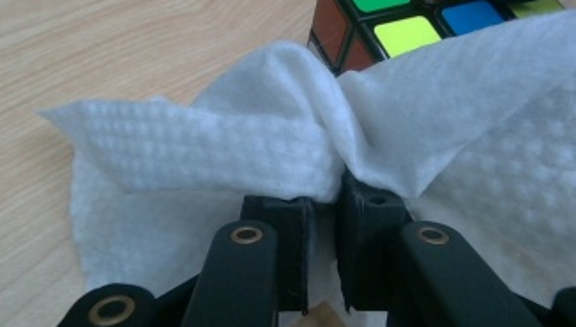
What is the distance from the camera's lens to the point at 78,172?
0.354 ft

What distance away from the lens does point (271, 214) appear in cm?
6.9

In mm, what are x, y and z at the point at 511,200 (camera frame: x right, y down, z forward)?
(42, 7, 73)

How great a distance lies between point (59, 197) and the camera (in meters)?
0.118

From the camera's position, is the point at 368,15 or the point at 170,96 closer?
the point at 368,15

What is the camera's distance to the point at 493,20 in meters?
0.092

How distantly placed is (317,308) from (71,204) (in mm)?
79

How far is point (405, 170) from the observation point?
0.242ft

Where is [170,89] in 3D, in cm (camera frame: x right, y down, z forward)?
(-4.3, -2.7, 14.0)

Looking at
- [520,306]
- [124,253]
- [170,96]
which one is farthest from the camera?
[170,96]

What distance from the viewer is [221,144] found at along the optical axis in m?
0.069

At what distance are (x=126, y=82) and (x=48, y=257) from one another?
6.5 centimetres

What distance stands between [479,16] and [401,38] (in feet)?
0.077

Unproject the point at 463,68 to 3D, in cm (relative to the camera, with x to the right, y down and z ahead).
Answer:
(2.9, -1.6, 6.4)

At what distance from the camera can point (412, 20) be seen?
8.7 centimetres

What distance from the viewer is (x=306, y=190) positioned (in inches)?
2.83

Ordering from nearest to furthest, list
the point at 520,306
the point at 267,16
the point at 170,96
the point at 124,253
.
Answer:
the point at 520,306 → the point at 124,253 → the point at 170,96 → the point at 267,16

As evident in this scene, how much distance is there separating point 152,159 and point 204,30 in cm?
9.7

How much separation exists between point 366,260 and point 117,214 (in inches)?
2.54

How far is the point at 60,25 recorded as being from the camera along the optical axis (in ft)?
0.485

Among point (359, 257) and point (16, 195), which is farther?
point (16, 195)

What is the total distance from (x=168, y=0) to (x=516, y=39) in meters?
0.140

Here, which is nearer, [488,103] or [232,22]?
[488,103]
